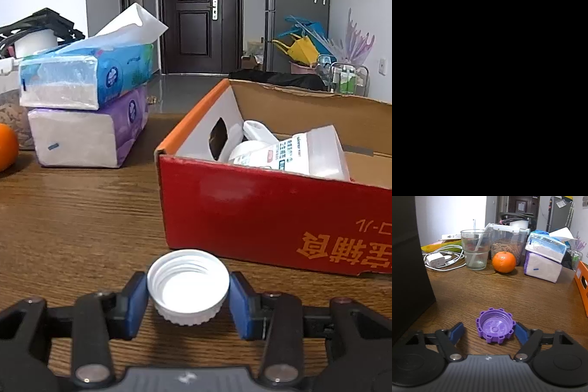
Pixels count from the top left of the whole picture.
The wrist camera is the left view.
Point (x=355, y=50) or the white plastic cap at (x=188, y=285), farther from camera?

Point (x=355, y=50).

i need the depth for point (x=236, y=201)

18.3 cm.

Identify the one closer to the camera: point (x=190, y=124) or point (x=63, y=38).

Point (x=190, y=124).

